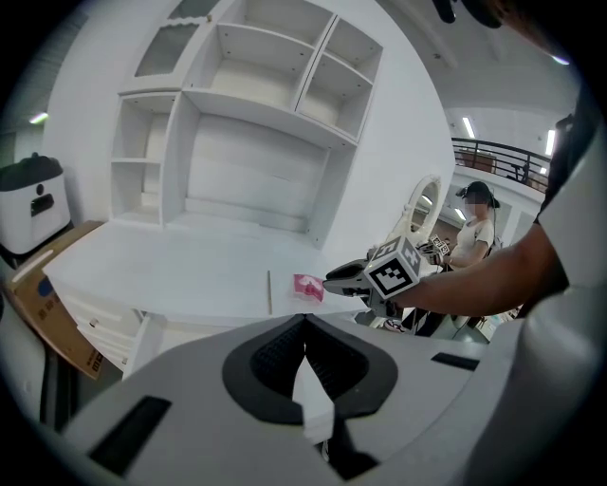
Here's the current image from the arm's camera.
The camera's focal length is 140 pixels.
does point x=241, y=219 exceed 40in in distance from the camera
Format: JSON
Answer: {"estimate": false}
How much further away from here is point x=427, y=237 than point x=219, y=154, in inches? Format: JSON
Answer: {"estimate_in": 33.9}
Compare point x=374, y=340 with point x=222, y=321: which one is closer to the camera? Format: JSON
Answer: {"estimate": "point x=374, y=340"}
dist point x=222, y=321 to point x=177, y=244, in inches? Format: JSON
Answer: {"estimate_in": 12.8}
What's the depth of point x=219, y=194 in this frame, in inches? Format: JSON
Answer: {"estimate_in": 25.8}
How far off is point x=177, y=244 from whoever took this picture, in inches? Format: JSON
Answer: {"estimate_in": 15.2}
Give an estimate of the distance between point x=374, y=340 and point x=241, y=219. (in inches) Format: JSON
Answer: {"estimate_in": 30.9}
